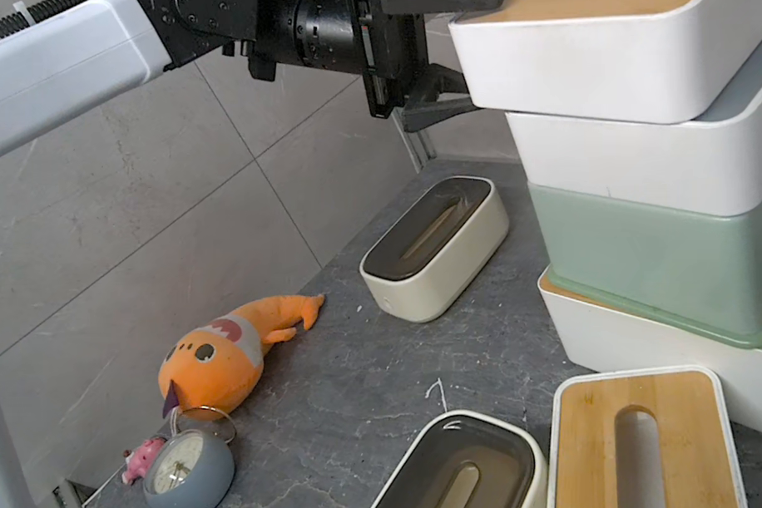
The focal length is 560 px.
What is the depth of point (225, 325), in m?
0.695
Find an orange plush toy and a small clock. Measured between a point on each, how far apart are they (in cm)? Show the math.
Orange plush toy: at (220, 353), depth: about 65.9 cm
Small clock: at (190, 474), depth: about 57.7 cm
Difference in the image plane: about 9.9 cm
Depth difference = 65.9 - 57.7 = 8.2 cm
Straight-line distance = sqrt(difference in the image plane^2 + depth difference^2) = sqrt(9.9^2 + 8.2^2) = 12.9 cm
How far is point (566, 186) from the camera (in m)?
0.410
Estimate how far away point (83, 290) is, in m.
0.719
